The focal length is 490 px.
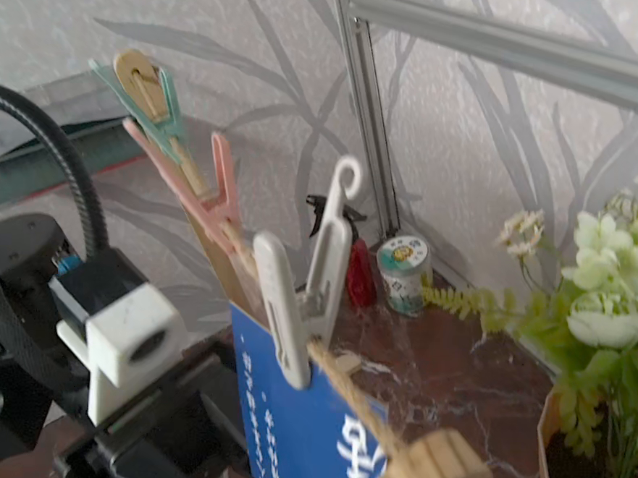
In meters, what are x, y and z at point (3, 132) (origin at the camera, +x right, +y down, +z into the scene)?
(-0.376, -0.117, 0.671)

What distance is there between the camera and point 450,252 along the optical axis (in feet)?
2.719

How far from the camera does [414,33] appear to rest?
2.010 ft

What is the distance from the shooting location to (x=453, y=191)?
746 millimetres

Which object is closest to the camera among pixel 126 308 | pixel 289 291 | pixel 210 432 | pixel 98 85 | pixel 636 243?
pixel 289 291

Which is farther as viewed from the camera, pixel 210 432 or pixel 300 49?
pixel 300 49

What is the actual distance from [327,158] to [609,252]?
0.611 metres

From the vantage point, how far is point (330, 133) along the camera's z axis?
858 mm

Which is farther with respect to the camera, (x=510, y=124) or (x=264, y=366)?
(x=510, y=124)

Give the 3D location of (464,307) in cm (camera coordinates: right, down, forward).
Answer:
(11.3, 5.0, 36.1)

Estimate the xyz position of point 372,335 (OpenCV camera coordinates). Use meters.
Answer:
(0.088, 0.143, 0.752)

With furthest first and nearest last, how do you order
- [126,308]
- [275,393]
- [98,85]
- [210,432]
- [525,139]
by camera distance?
1. [98,85]
2. [525,139]
3. [210,432]
4. [126,308]
5. [275,393]

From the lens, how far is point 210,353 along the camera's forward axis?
0.289 meters

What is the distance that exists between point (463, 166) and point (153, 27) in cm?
44.7

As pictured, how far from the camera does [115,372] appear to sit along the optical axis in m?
0.208

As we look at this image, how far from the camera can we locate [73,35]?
66.1cm

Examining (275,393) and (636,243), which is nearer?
(275,393)

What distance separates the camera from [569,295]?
1.140 ft

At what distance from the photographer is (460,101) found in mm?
641

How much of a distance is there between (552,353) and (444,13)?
398 millimetres

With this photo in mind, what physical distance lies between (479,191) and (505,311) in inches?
14.06

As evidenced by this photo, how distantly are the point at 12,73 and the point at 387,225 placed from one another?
60.4cm

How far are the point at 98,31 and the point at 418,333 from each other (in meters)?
0.565
